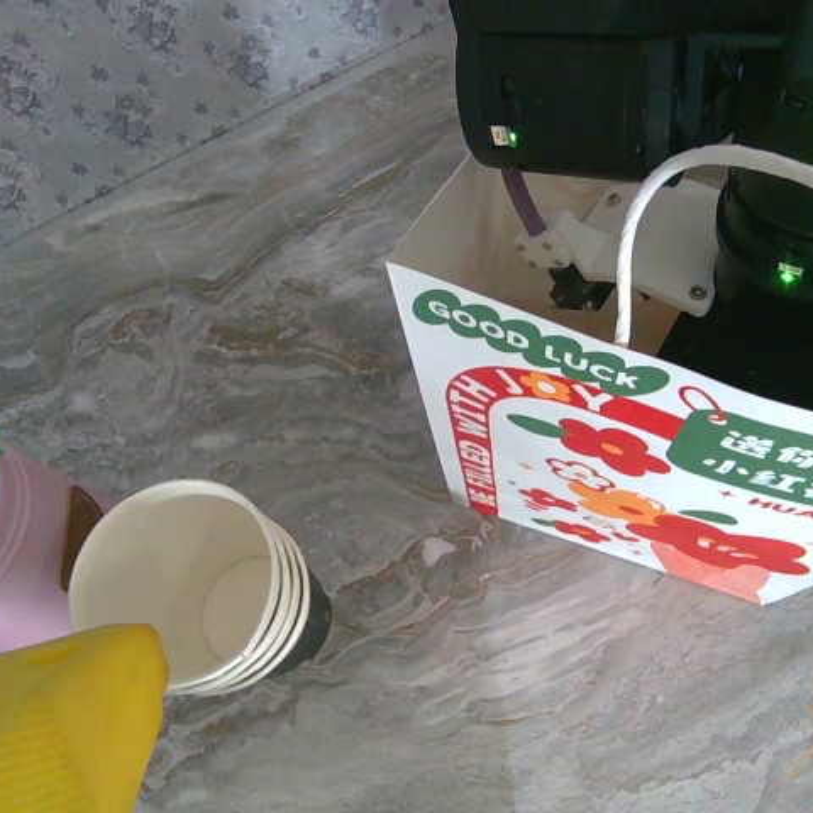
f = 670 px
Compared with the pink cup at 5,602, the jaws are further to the right in the image.
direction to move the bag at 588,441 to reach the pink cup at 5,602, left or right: left
